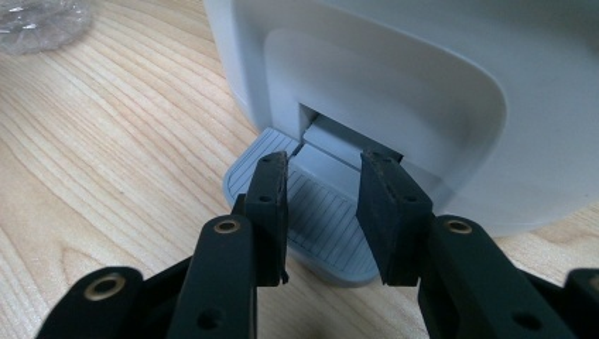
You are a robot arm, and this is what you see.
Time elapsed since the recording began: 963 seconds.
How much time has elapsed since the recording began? A total of 963 seconds has elapsed since the recording began.
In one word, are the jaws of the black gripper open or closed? Open
the depth at the spot at (44, 43)? 7.1 inches
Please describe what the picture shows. The picture shows the two black jaws of a gripper positioned over a grey ribbed pedal at the base of a pale, smooth-sided object, which stands on a surface with a wood grain.
Distance of the spot at (342, 88) from the lens? 3.5 inches
For this image, is the camera closer to the spot at (360, 60) or not, when compared with the grey ribbed pedal near (311, 212)? yes
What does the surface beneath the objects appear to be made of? The surface appears to be made of light-coloured wood or a wood-effect laminate.
